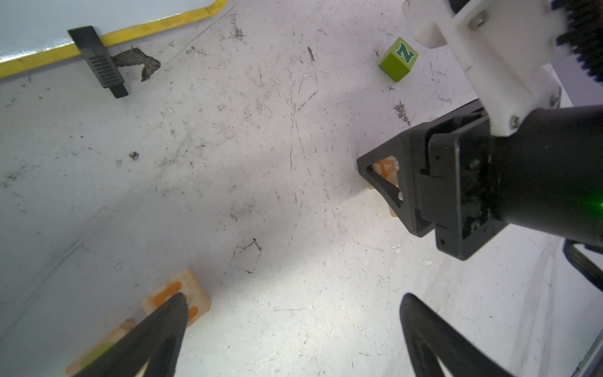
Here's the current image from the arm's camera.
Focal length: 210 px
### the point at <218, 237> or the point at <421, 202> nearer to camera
point at <421, 202>

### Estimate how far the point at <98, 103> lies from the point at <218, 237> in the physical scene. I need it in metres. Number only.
0.128

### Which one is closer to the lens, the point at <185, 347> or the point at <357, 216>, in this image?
point at <185, 347>

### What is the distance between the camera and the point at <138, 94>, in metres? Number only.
0.165

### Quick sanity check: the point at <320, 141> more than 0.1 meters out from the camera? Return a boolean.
true

